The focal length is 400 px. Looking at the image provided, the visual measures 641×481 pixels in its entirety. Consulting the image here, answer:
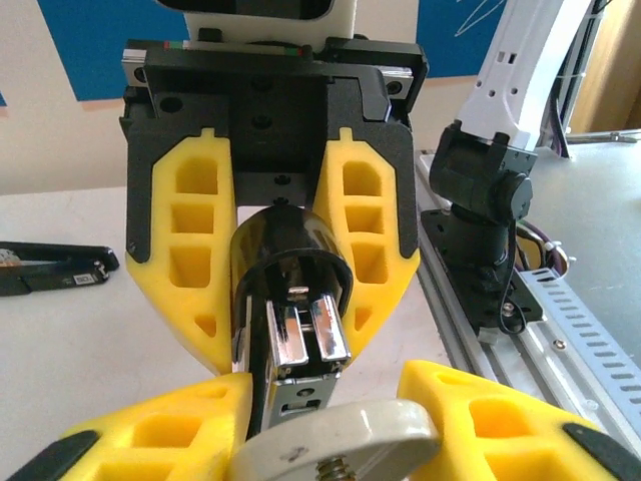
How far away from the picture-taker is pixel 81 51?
58.5 cm

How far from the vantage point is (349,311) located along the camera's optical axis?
10.2 centimetres

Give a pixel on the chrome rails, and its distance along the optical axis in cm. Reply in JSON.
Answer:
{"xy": [301, 335], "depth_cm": 7.8}

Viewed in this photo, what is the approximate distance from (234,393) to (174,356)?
315mm

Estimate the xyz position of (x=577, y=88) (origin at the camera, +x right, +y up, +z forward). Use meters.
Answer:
(0.392, 0.231, 0.596)

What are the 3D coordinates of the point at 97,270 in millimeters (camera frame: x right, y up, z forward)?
(-249, -34, 436)

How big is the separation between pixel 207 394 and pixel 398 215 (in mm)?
65

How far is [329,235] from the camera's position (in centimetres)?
9.2

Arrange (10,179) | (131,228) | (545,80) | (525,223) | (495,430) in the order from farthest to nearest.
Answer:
(10,179)
(525,223)
(545,80)
(131,228)
(495,430)

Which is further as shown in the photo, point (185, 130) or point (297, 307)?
point (185, 130)

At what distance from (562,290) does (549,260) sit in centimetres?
4.8

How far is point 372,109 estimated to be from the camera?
0.11 m

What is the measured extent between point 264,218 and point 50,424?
33.4 cm

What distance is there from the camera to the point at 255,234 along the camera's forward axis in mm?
88

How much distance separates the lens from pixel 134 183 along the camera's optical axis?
99mm

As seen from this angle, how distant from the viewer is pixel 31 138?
2.145 feet

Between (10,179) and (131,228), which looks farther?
(10,179)

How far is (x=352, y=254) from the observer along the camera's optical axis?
105 millimetres
